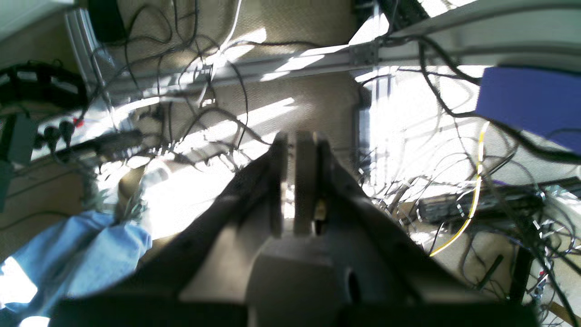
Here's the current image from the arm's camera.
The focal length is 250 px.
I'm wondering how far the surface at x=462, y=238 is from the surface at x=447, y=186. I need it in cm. Best guess: 22.9 centimeters.
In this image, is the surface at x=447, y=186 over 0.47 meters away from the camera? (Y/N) Y
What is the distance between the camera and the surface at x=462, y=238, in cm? About 87.3 centimeters from the camera.
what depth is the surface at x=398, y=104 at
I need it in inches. It's roughly 28.2 inches from the lens.
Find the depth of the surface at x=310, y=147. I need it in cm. Roughly 10.2 centimeters from the viewpoint.
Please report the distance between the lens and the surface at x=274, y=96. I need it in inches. The depth is 29.1 inches.
